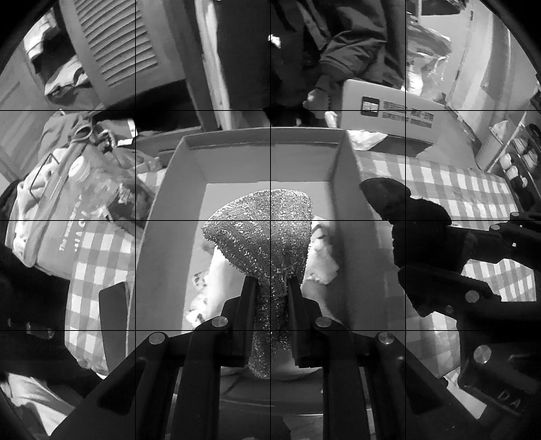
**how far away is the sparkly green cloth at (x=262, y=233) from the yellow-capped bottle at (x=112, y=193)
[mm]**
206 mm

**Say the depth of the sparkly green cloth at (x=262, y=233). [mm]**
112 mm

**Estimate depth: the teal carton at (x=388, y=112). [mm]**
409 mm

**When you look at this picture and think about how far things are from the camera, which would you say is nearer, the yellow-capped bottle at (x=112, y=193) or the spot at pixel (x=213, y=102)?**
the yellow-capped bottle at (x=112, y=193)

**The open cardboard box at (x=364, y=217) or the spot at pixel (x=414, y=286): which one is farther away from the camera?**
the open cardboard box at (x=364, y=217)

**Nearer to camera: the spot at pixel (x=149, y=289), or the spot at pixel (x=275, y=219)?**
the spot at pixel (x=275, y=219)

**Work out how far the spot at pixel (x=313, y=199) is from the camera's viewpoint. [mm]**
315 mm

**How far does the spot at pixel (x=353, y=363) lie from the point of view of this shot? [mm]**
53 mm

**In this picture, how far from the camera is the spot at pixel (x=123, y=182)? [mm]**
206 mm

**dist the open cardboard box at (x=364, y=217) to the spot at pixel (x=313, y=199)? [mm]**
132 mm

